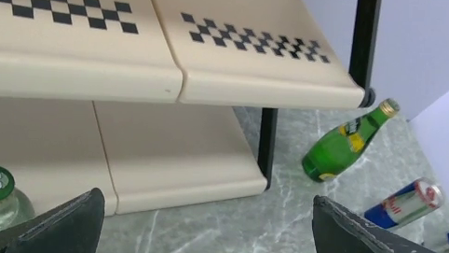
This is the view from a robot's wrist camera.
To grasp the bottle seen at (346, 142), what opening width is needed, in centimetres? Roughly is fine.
around 5 cm
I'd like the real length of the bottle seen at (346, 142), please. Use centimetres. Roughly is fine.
around 19 cm
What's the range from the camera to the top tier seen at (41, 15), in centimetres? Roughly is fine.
around 25 cm
